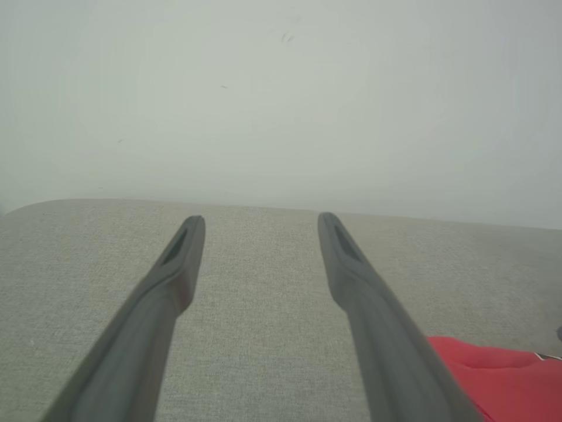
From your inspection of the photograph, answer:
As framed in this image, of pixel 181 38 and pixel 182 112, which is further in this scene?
pixel 182 112

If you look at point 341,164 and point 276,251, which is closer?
point 276,251

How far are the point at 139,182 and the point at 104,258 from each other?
343 millimetres

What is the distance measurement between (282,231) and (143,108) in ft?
1.26

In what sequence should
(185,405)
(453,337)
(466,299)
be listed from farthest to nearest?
(466,299) > (453,337) > (185,405)

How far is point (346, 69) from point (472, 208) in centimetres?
45.1

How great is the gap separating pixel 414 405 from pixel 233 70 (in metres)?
0.57

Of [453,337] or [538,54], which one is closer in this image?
[453,337]

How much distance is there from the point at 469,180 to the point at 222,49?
594mm

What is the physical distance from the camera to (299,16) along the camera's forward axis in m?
0.49

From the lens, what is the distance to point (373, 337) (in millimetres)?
65

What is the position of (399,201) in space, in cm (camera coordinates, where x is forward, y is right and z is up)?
(67.2, 27.3, 2.3)

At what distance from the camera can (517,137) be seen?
60.6 cm

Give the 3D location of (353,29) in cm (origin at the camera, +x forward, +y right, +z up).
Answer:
(49.8, 12.9, 32.2)

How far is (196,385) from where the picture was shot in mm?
214

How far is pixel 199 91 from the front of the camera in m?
0.54

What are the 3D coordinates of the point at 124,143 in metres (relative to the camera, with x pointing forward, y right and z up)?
(0.584, -0.326, 0.140)

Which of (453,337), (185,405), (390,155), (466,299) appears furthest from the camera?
(390,155)

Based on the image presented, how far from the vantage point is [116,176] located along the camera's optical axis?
0.62 m

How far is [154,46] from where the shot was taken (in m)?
0.50

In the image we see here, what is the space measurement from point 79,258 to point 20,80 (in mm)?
453

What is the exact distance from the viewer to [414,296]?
12.34 inches

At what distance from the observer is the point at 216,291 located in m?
0.29
